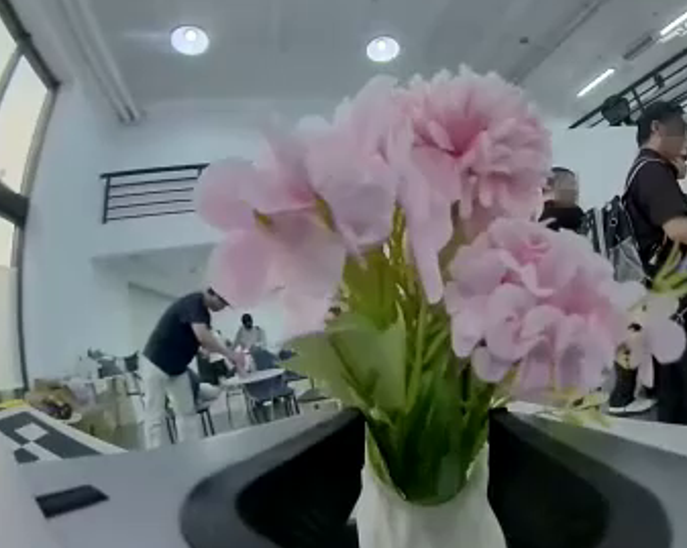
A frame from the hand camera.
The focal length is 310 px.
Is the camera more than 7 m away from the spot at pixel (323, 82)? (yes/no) No
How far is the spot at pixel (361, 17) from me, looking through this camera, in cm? Approximately 417.1 cm
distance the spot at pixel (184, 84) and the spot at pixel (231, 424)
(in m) Approximately 5.188 m
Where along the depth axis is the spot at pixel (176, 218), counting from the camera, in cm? Approximately 427.6 cm
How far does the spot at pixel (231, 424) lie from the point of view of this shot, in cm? Approximately 348.7 cm
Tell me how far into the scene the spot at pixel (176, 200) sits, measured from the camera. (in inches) Approximately 174.6 in
